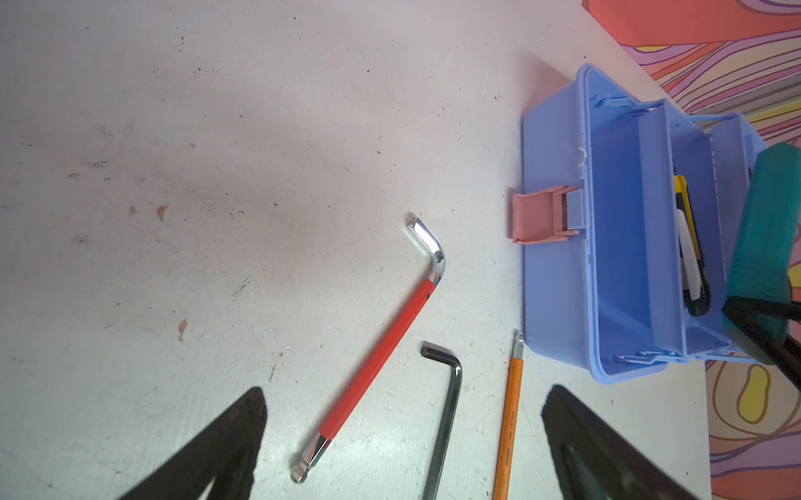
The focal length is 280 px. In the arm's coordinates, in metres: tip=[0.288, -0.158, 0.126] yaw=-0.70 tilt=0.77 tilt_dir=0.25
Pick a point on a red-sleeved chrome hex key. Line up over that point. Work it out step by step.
Red-sleeved chrome hex key: pixel (381, 354)
Where the gripper would land: (317, 345)
Gap right in the picture ≈ 0.044 m
Gap up in the picture ≈ -0.009 m
Picture right, in the arm's axes = (cos(yaw), sin(yaw)) = (cos(-0.70), sin(-0.70)) = (0.765, -0.644)
Picture up, in the arm's axes = (-sin(yaw), cos(yaw)) = (0.644, 0.765)
Move = gap right × picture right + gap up × picture up = 0.044 × (0.765, -0.644) + (-0.009) × (0.644, 0.765) = (0.028, -0.035) m
Target = tip + move = (0.288, -0.158) + (0.028, -0.035) = (0.316, -0.193) m
Length of the move = √(0.028² + (-0.035)²) = 0.045 m
Lined up to begin with (within 0.02 m)? 0.045 ≥ 0.02, so no
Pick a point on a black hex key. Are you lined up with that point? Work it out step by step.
Black hex key: pixel (446, 411)
Where the gripper would land: (317, 345)
Gap right in the picture ≈ 0.106 m
Gap up in the picture ≈ -0.059 m
Picture right, in the arm's axes = (cos(yaw), sin(yaw)) = (cos(-0.70), sin(-0.70)) = (0.765, -0.644)
Picture up, in the arm's axes = (-sin(yaw), cos(yaw)) = (0.644, 0.765)
Move = gap right × picture right + gap up × picture up = 0.106 × (0.765, -0.644) + (-0.059) × (0.644, 0.765) = (0.043, -0.113) m
Target = tip + move = (0.288, -0.158) + (0.043, -0.113) = (0.331, -0.271) m
Length of the move = √(0.043² + (-0.113)²) = 0.121 m
Lined up (within 0.02 m)? 0.121 ≥ 0.02, so no
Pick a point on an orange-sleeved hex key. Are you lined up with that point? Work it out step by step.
Orange-sleeved hex key: pixel (512, 411)
Where the gripper would land: (317, 345)
Gap right in the picture ≈ 0.179 m
Gap up in the picture ≈ -0.071 m
Picture right, in the arm's axes = (cos(yaw), sin(yaw)) = (cos(-0.70), sin(-0.70)) = (0.765, -0.644)
Picture up, in the arm's axes = (-sin(yaw), cos(yaw)) = (0.644, 0.765)
Move = gap right × picture right + gap up × picture up = 0.179 × (0.765, -0.644) + (-0.071) × (0.644, 0.765) = (0.091, -0.170) m
Target = tip + move = (0.288, -0.158) + (0.091, -0.170) = (0.379, -0.328) m
Length of the move = √(0.091² + (-0.170)²) = 0.193 m
Lined up (within 0.02 m)? 0.193 ≥ 0.02, so no
